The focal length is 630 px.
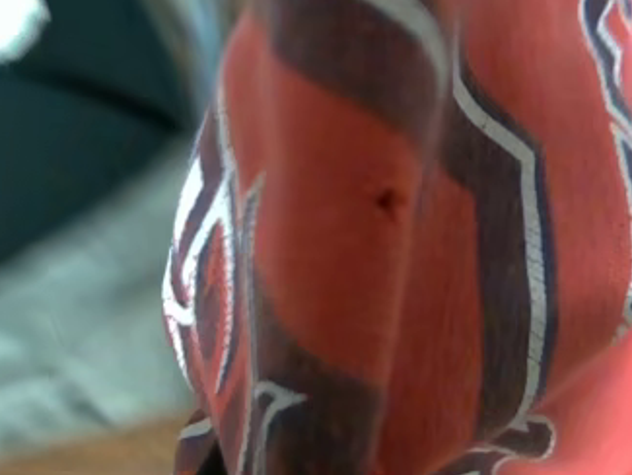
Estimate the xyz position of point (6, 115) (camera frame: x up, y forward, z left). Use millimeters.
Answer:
(59, 297, 149)

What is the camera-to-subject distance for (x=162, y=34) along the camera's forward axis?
1.007 feet

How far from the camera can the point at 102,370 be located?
0.26 m

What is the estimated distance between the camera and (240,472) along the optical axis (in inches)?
2.67

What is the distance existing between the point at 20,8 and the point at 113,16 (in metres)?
0.05

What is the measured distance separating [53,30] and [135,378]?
7.03 inches

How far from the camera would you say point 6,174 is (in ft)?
0.95

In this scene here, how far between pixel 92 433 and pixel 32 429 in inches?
1.02

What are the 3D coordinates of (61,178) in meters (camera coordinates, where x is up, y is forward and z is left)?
(0.027, 0.288, 0.118)

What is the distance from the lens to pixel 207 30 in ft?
1.01

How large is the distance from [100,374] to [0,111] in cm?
13.8

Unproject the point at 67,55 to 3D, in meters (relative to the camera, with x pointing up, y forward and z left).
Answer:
(0.090, 0.305, 0.124)

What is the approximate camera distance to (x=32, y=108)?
11.74 inches

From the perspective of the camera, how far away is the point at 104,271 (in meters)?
0.28

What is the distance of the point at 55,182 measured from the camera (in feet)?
0.94

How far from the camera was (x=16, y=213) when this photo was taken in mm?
284
